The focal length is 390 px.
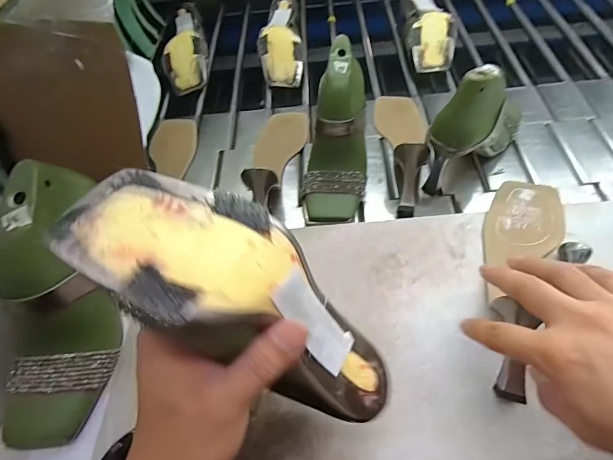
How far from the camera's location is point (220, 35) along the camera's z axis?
0.841m

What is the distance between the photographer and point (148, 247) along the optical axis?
0.627 feet

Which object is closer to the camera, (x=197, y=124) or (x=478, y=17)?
(x=197, y=124)

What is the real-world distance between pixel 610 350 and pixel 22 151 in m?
0.509

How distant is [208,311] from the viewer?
0.186 m

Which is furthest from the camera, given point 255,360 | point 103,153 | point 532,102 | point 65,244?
point 532,102

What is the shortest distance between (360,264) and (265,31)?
1.639 feet

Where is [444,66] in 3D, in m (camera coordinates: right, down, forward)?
(0.243, -0.286, 0.678)

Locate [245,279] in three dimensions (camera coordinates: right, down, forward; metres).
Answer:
(-0.032, 0.026, 0.201)

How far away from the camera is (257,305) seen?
0.666 ft

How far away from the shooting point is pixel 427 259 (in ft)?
1.360

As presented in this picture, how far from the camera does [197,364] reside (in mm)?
211

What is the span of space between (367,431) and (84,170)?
0.379 meters

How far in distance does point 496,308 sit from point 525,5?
78.0 centimetres

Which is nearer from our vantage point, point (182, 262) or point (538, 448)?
point (182, 262)

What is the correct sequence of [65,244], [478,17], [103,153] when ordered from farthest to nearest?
[478,17] → [103,153] → [65,244]

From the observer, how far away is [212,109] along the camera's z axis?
787 millimetres

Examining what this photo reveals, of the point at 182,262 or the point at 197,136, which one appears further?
the point at 197,136

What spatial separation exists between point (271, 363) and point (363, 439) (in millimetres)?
173

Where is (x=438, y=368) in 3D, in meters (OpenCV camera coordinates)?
(0.120, 0.125, 0.350)

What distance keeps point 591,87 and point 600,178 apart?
0.221m

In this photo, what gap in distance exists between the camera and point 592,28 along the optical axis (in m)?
0.735

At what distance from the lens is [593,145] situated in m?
0.571
